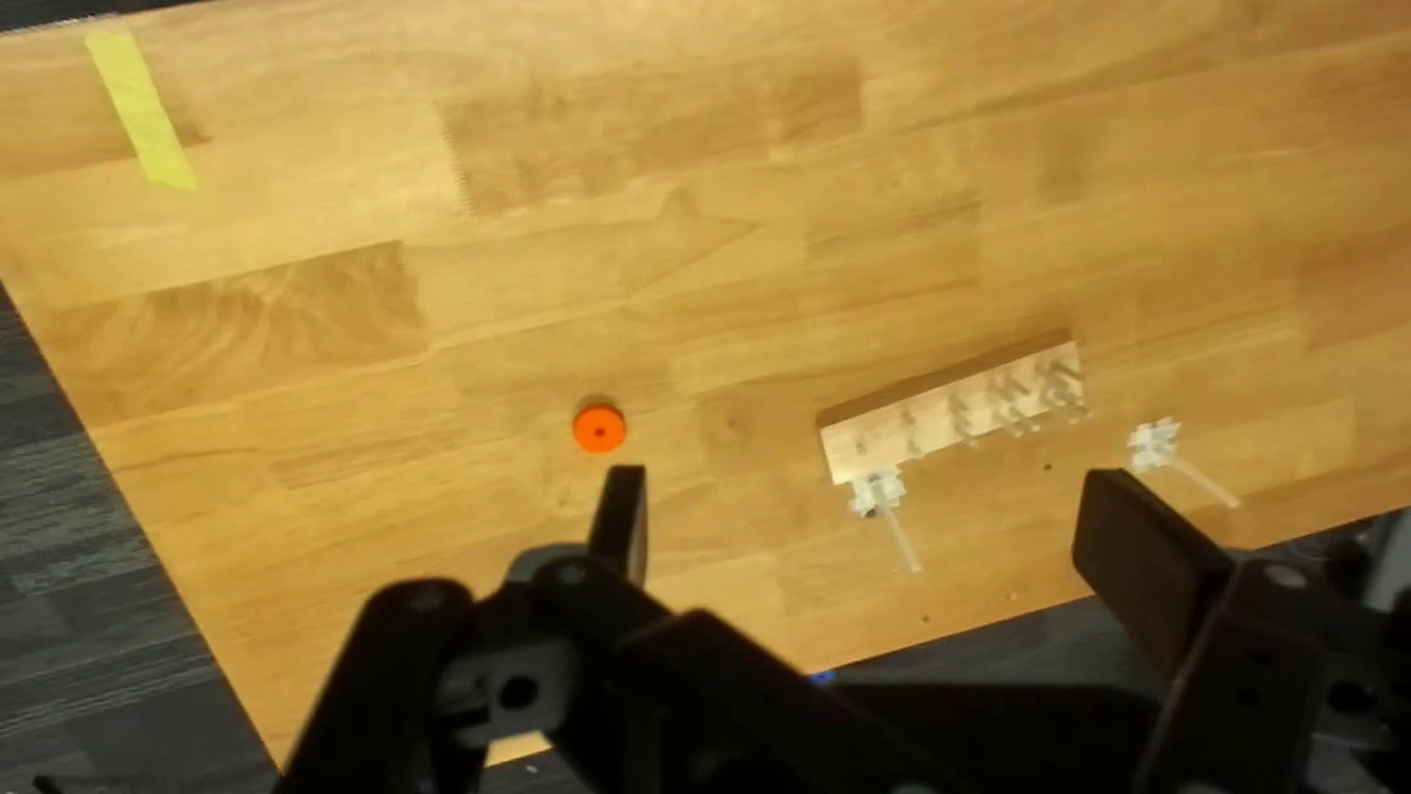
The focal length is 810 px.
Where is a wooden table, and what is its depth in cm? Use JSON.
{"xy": [718, 243], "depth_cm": 55.9}
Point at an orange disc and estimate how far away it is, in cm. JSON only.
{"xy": [599, 428], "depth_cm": 58.3}
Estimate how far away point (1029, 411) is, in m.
0.648
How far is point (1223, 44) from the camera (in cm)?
57.7
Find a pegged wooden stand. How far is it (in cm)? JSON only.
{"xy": [936, 417], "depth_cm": 63.5}
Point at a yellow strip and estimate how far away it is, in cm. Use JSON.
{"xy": [141, 110], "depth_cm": 46.4}
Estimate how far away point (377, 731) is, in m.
0.085
